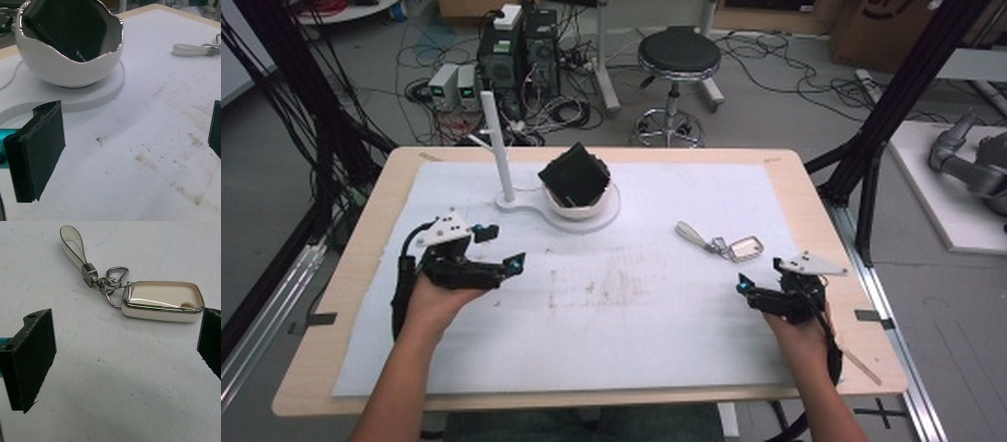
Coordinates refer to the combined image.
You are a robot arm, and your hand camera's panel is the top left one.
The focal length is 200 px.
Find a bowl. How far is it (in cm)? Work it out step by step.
Pixel: (70, 59)
Endpoints: (16, 43), (121, 43)
Apparent size = 121 − 16 = 105 px
Real size ≈ 12.3 cm
Distance from the camera = focal length × real size ÷ apparent size = 200 × 12.3 ÷ 105 = 23.4 cm
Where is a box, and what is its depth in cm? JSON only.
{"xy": [62, 23], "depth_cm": 21.7}
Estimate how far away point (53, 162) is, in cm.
8.9
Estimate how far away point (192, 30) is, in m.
0.502
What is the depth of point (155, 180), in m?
0.198
